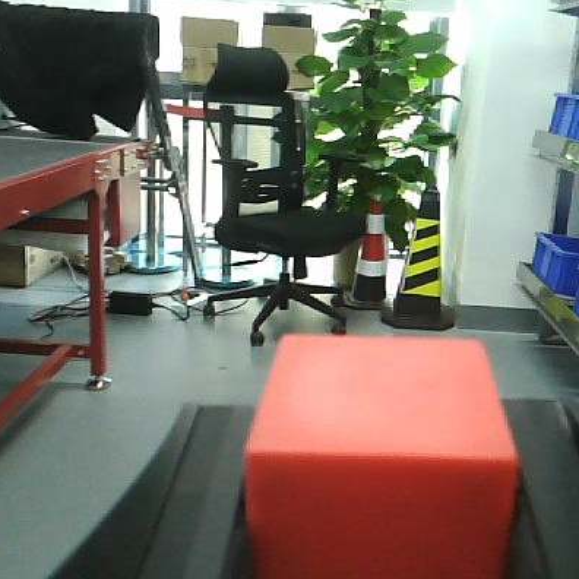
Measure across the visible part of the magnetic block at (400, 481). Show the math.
True size ~ 3.1 cm
Opposite edges: (246, 481), (516, 481)
Size in pixels = 516 - 246 = 270 px
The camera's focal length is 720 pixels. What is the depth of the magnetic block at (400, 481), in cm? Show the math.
Distance = focal length * true size / size in pixels = 720 * 3.1 / 270 = 8.3 cm
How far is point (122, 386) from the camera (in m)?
2.43
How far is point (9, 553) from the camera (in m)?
1.60
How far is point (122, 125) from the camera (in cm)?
259.3
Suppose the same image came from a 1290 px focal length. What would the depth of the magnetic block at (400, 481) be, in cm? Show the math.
Distance = focal length * true size / size in pixels = 1290 * 3.1 / 270 = 14.8 cm
